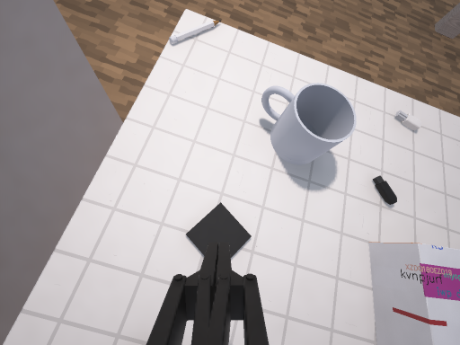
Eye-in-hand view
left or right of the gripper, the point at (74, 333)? Left.
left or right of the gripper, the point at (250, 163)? Right.
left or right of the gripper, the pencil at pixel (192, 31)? Left.
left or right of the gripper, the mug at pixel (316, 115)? Right.
